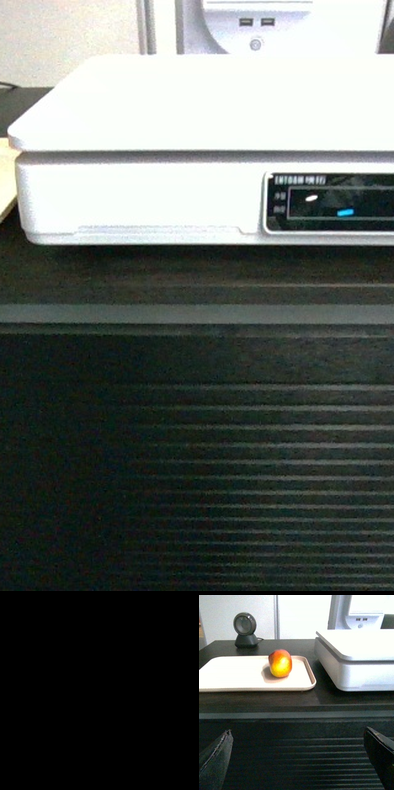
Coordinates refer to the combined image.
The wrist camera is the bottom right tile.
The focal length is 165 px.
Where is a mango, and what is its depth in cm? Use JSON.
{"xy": [280, 662], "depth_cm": 39.3}
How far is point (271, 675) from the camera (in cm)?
43.2
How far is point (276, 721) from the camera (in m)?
0.330
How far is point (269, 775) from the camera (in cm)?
39.8
